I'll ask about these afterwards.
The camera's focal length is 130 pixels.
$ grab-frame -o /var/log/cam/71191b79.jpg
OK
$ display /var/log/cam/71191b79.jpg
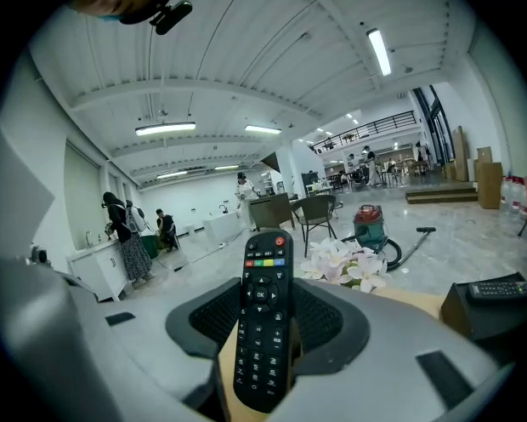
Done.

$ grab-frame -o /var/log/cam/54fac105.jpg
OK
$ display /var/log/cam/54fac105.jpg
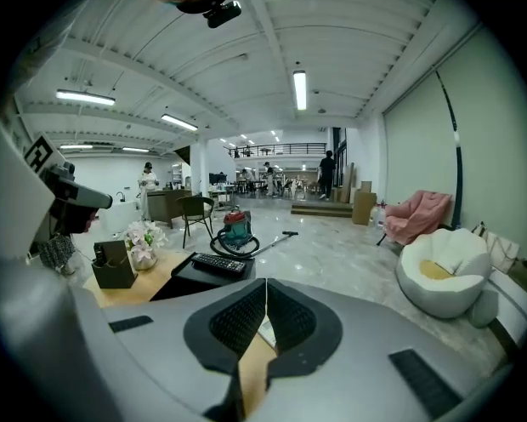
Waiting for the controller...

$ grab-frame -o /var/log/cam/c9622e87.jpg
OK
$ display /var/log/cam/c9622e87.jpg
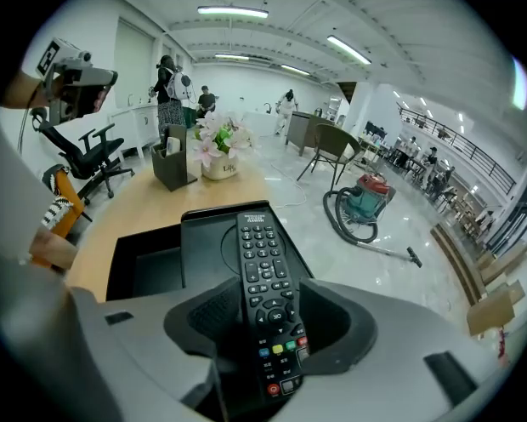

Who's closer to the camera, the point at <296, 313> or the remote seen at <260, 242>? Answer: That's the point at <296, 313>.
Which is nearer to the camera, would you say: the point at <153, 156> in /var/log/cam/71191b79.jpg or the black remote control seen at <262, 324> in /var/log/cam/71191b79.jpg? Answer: The black remote control seen at <262, 324> in /var/log/cam/71191b79.jpg is closer.
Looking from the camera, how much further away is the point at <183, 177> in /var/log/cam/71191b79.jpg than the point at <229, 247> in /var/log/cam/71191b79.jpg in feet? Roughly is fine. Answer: by 8 feet
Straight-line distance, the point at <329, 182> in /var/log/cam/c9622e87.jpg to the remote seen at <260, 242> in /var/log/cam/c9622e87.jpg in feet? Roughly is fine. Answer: Estimated: 6 feet.
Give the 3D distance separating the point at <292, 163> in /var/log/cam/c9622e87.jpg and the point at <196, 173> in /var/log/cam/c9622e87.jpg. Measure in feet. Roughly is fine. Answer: 6 feet
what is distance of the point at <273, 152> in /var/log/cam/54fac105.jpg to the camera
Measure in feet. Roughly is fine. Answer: 17 feet from the camera.
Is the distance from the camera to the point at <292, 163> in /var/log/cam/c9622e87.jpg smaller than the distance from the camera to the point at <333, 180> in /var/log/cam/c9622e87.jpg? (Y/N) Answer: N.
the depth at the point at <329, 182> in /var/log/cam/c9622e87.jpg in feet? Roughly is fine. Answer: Roughly 5 feet from the viewpoint.
